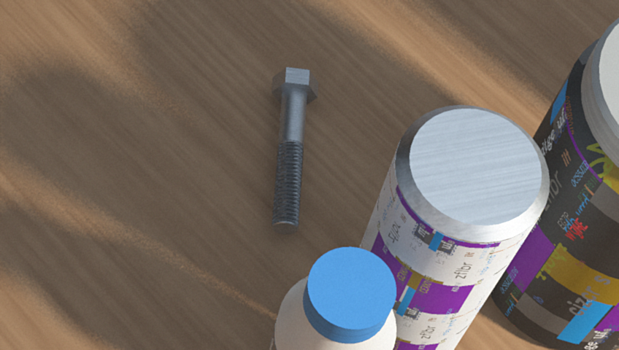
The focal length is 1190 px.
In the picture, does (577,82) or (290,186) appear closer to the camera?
(577,82)

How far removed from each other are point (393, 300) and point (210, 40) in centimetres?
21.8

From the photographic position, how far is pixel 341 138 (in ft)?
1.82

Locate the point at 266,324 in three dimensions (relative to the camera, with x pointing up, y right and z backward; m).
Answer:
(-0.063, -0.018, -0.503)

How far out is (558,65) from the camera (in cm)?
59.1

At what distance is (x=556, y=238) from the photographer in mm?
449

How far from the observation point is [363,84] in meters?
0.57

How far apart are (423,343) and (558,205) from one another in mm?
76

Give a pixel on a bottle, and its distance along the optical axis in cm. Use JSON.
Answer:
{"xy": [339, 305], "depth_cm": 39.3}

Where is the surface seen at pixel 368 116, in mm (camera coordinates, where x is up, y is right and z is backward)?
(28, 28, -562)

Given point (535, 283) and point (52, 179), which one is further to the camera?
point (52, 179)

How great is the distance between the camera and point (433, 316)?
44.0 cm

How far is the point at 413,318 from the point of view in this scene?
1.457 feet

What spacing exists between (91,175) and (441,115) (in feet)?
0.62

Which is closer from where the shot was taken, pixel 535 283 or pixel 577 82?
pixel 577 82

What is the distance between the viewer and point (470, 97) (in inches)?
22.62

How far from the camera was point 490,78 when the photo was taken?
58.2cm

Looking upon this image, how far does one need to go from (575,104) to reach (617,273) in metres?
0.07
